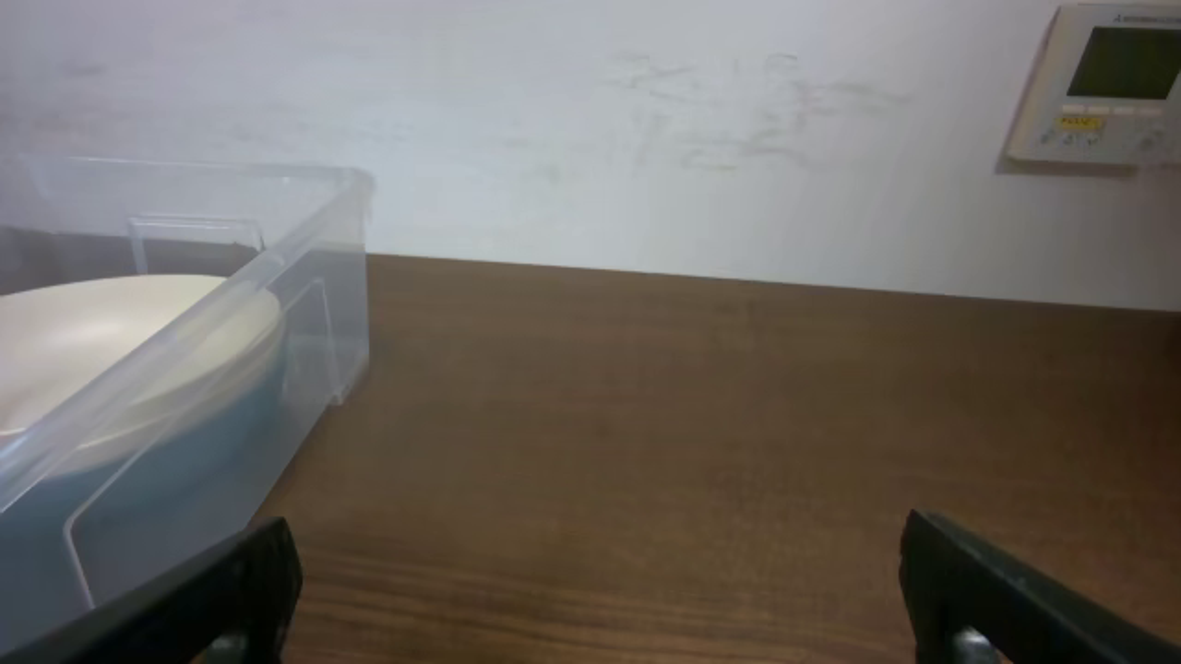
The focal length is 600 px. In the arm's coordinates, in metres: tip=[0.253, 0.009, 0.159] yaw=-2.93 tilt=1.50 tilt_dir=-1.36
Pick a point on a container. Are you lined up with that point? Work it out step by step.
Container: pixel (141, 469)
Where the gripper would land if lowered straight down: below the picture
Offset right in the picture ≈ -0.163 m
Offset up in the picture ≈ 0.100 m
Picture right, in the arm's axes = (cos(yaw), sin(yaw)) = (cos(-2.93), sin(-2.93)) = (-0.978, -0.210)
Picture up, in the arm's axes = (-sin(yaw), cos(yaw)) = (0.210, -0.978)
Move = offset right × picture right + offset up × picture up = -0.163 × (-0.978, -0.210) + 0.100 × (0.210, -0.978) = (0.180, -0.064) m
Goal = tip + move = (0.253, 0.009) + (0.180, -0.064) = (0.433, -0.055) m
Distance to move = √(0.180² + (-0.064)²) = 0.191 m
Lined up (within 0.02 m)? 0.191 ≥ 0.02, so no
